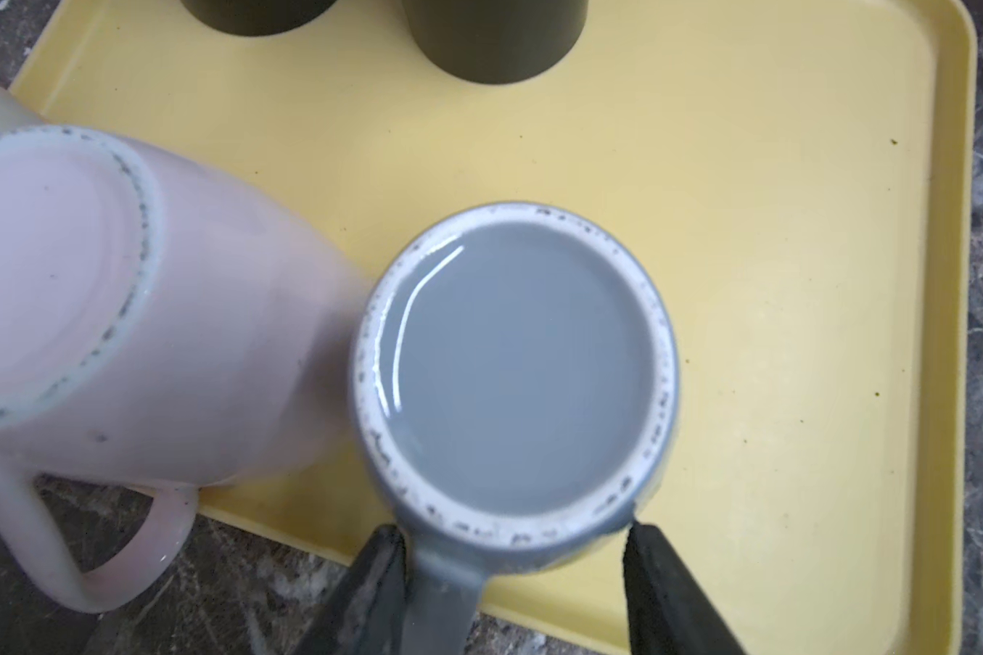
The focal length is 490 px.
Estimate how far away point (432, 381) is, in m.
0.078
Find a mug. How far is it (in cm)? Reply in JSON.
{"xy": [515, 349], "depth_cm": 8.0}
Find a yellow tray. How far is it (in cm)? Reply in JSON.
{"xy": [751, 114], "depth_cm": 20.7}
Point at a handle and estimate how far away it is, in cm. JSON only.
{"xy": [94, 591], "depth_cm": 12.7}
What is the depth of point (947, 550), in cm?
15.4
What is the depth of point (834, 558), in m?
0.163
